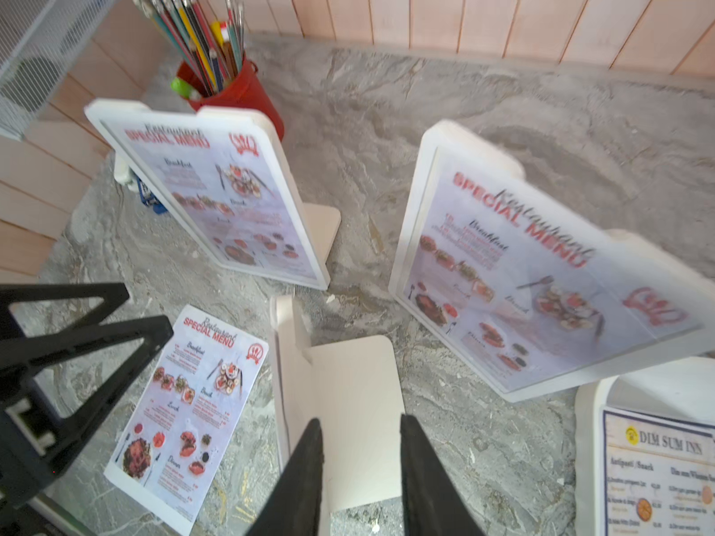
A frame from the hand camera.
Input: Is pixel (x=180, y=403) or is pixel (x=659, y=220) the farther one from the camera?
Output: pixel (x=180, y=403)
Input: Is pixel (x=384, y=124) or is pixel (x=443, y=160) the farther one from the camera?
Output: pixel (x=384, y=124)
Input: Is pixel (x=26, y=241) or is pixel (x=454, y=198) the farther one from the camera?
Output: pixel (x=26, y=241)
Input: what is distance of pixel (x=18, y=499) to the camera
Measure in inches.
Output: 5.2
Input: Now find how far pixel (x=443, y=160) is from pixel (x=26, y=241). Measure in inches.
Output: 27.1
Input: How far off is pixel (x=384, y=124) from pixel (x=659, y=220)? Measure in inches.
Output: 13.8
